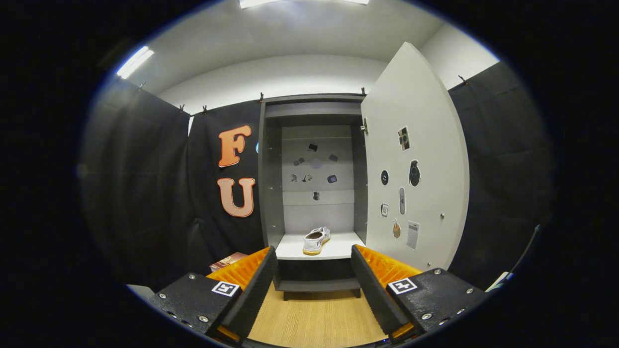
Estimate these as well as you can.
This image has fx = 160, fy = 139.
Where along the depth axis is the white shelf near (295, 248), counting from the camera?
~570 millimeters
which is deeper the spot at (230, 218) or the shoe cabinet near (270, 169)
the spot at (230, 218)
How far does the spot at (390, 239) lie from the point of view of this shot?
~325 millimeters
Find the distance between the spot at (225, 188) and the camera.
~1021 millimeters
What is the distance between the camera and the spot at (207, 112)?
~1106 millimeters
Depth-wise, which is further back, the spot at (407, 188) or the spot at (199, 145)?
the spot at (199, 145)
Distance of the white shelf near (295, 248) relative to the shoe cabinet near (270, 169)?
~366 millimeters
